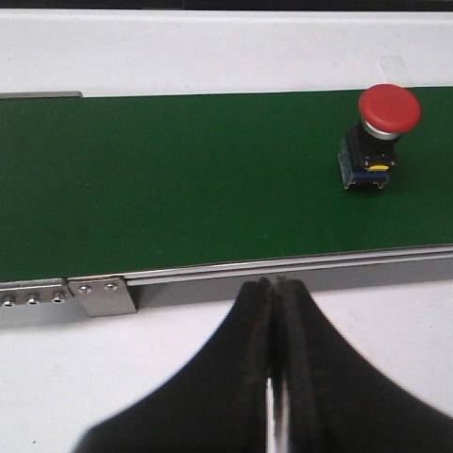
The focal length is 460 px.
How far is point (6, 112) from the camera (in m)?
0.34
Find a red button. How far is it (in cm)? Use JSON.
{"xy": [389, 108], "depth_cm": 28.1}
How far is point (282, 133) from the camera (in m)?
0.36
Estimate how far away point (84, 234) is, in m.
0.30
